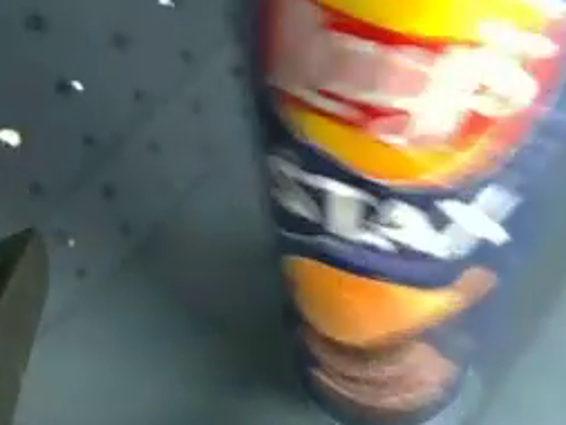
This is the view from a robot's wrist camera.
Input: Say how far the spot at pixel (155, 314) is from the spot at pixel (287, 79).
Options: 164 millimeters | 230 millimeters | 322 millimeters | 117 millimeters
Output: 164 millimeters
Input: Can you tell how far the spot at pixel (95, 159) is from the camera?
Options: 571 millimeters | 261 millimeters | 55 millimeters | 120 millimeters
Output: 261 millimeters
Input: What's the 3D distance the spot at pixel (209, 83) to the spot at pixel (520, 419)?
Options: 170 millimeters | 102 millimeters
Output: 170 millimeters
